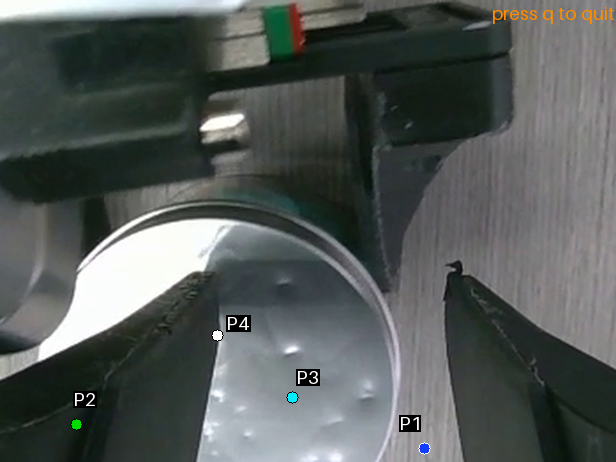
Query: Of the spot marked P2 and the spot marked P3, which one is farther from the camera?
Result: The spot marked P3.
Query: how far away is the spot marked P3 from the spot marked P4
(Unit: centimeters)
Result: 2.2 cm.
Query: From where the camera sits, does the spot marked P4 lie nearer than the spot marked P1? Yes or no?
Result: Yes.
